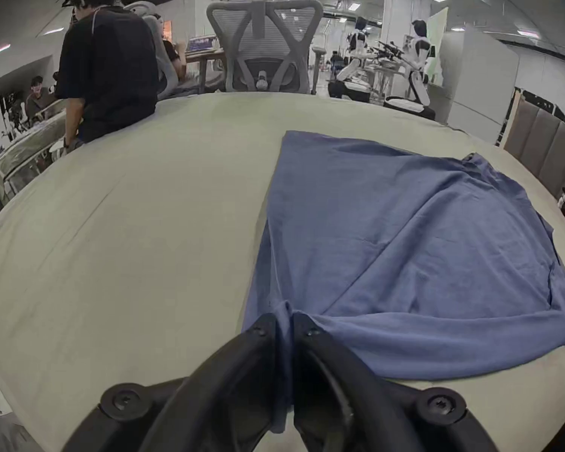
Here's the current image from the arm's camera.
Q: Which is nearest the camera out of the spot at (168, 162) and the spot at (458, 312)? Answer in a sentence.
A: In the comparison between the spot at (168, 162) and the spot at (458, 312), the closer to the camera is the spot at (458, 312).
Q: Ranking the spot at (345, 116) and the spot at (335, 167) by distance from the camera, which comes out farther? Answer in a sentence.
A: Between the spot at (335, 167) and the spot at (345, 116), the one that lies farther from the camera is the spot at (345, 116).
Q: How far into the scene is the spot at (380, 147), counting from the camera (mm)? No need to be exact. Answer in a sentence.
A: By my estimate, the spot at (380, 147) is 367 millimetres from the camera.
Q: How far is the spot at (384, 279) from me, looking through this camera (mm)? No need to be exact. Answer in a sentence.
A: The spot at (384, 279) has a depth from the camera of 168 millimetres.
